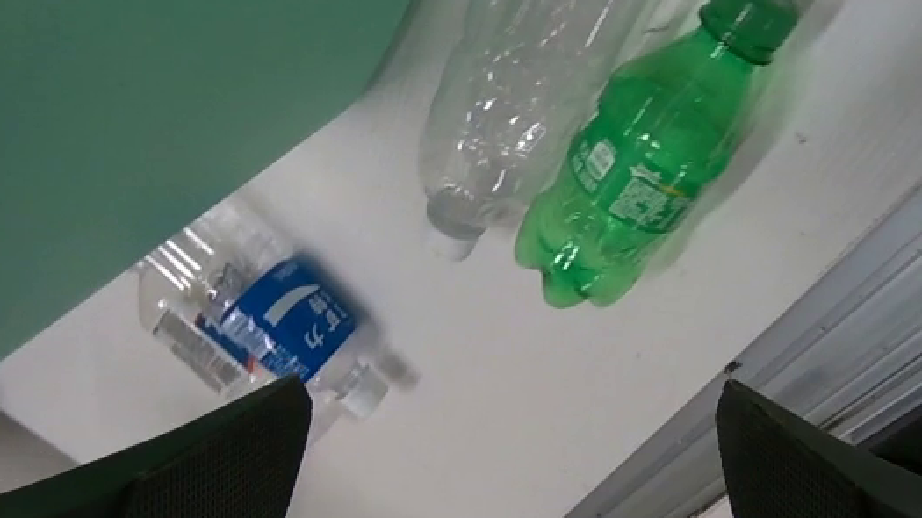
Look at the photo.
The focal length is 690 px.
Best lateral move for the gripper to line up with the blue label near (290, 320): left.
Best lateral move for the gripper to line up with the mint-green bin near (178, 27): left.
The green bottle lies, in relation to the mint-green bin near (178, 27), on the right side of it in the image.
Considering only the image's vertical axis, the way the blue label lies from the green bottle is down.
For the blue label versus the mint-green bin near (178, 27) in the camera frame, the vertical direction is down.
